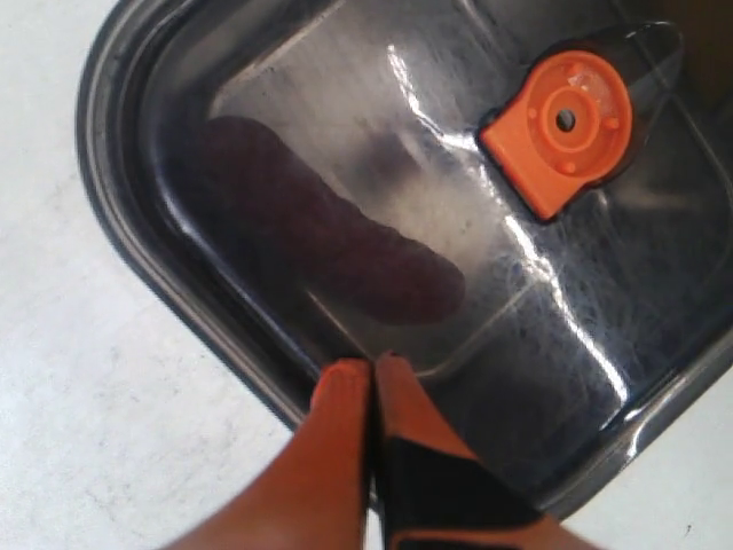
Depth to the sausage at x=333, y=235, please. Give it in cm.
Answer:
18.2 centimeters
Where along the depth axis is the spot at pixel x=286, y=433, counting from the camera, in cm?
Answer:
18.7 centimeters
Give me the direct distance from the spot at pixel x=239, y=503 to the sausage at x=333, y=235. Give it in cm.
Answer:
11.9 centimeters
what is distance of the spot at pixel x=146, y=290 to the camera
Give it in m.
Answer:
0.171 meters
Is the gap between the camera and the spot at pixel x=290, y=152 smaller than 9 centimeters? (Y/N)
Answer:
N
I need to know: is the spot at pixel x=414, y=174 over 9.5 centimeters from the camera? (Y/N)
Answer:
Y
